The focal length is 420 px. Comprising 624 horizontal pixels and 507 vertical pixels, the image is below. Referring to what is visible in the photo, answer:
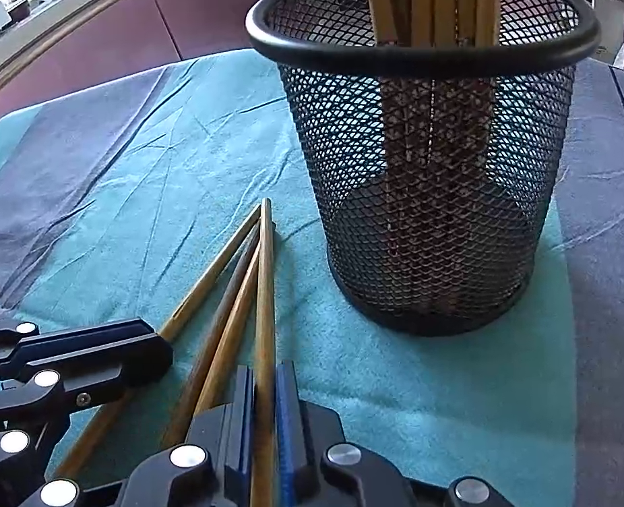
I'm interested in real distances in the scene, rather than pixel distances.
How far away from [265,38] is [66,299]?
16.4 centimetres

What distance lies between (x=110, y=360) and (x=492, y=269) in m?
0.124

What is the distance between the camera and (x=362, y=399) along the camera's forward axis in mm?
125

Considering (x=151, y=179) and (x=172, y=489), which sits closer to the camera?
(x=172, y=489)

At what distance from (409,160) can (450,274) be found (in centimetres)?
4.2

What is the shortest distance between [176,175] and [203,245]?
0.205 ft

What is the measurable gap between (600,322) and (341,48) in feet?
0.422

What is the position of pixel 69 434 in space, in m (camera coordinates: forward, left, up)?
(0.132, 0.094, -0.072)

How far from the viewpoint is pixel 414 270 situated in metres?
0.117

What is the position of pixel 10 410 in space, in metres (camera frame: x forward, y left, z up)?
(0.080, 0.076, -0.040)

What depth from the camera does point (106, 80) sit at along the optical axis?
2.564 feet

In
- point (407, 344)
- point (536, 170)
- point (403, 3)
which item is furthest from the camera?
point (407, 344)

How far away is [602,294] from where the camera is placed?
129 mm

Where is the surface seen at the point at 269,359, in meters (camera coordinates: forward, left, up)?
(0.127, 0.013, -0.033)

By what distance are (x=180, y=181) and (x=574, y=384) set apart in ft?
0.682

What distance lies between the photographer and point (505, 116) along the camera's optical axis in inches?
3.05

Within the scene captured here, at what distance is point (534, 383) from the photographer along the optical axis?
116mm

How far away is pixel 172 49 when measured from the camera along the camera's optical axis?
0.985 m

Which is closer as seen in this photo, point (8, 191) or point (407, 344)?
point (407, 344)

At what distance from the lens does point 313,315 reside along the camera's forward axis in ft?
0.490

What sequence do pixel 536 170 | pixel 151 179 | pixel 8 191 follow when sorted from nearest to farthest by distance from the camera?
pixel 536 170 < pixel 151 179 < pixel 8 191

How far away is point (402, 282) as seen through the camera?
0.403 ft
